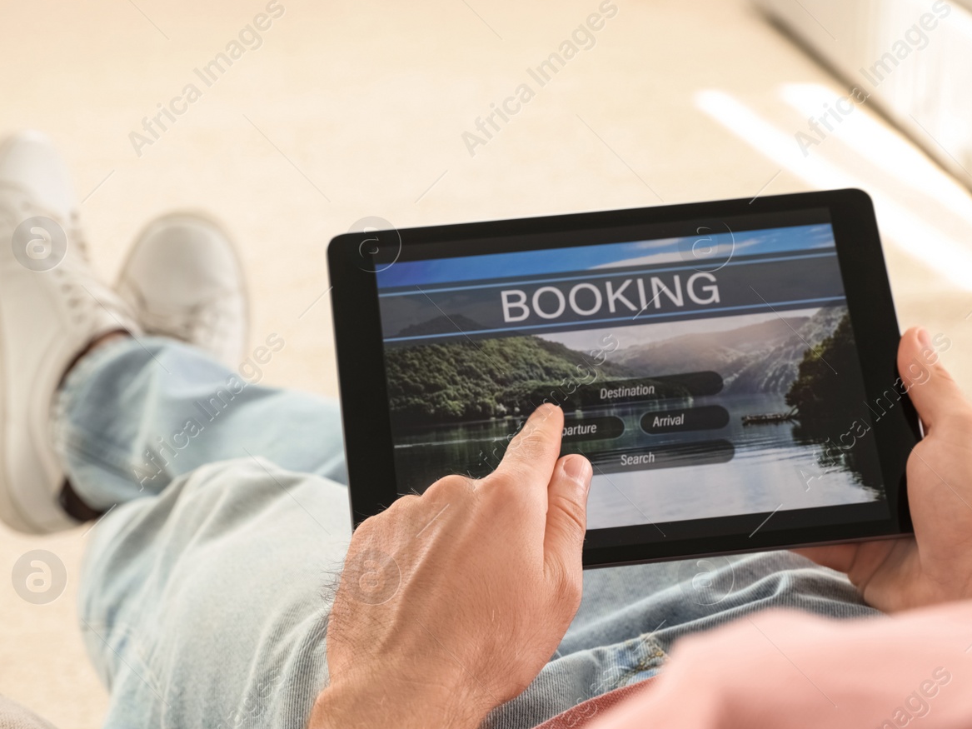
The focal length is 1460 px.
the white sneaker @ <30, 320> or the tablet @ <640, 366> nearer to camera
The tablet
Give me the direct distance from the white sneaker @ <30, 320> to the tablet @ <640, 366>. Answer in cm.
47.7 centimeters
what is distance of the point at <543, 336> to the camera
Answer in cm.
62.5 centimeters
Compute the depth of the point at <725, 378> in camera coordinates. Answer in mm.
630 millimeters
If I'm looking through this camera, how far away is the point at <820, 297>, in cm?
63.4 centimeters
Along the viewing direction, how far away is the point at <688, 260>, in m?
0.637 meters
